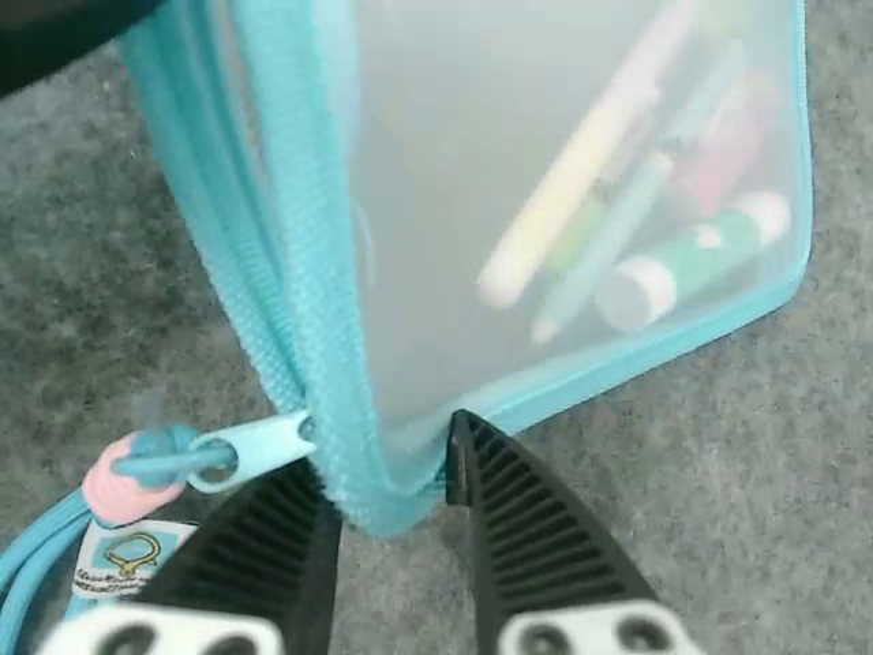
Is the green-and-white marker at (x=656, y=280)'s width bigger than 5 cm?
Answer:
No
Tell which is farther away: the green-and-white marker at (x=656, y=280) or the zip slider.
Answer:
green-and-white marker
